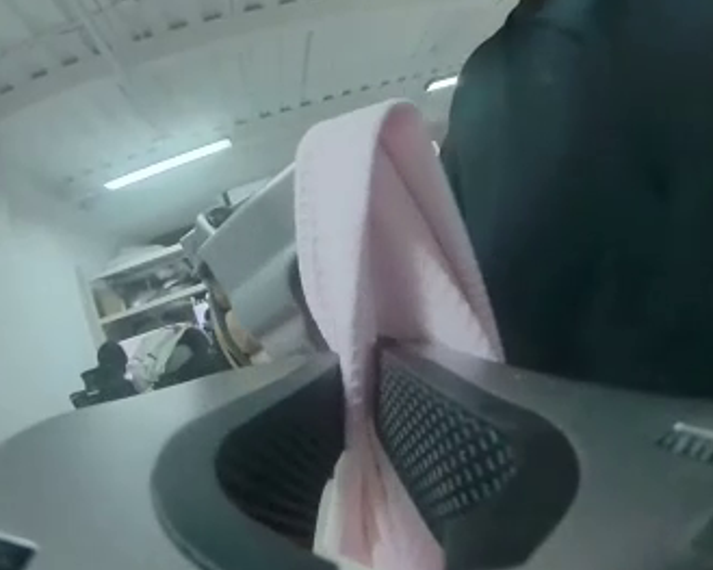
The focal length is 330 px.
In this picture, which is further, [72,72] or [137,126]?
[137,126]

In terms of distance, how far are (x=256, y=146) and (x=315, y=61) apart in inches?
49.11

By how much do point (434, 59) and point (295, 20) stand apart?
81.46 inches

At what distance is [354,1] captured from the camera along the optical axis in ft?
5.444

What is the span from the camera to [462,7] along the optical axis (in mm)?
2122

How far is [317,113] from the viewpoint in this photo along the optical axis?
320.3 centimetres

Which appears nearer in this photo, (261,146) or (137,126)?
(137,126)

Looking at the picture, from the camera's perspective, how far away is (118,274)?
2.866 meters

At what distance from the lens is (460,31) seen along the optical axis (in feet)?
8.258

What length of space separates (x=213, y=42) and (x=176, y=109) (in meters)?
1.025

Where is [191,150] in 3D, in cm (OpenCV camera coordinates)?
(-135.8, -102.6, 232.8)

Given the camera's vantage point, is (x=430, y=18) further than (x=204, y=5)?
Yes

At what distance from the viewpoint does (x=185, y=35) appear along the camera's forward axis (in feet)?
4.720

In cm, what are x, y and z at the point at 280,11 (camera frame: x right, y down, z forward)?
(-49.8, -168.4, 155.2)

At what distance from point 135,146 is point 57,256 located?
1238 mm

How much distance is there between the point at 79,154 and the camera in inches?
89.36

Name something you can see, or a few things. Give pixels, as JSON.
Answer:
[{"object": "pink cloth", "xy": [389, 287]}]

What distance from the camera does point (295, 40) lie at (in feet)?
6.421
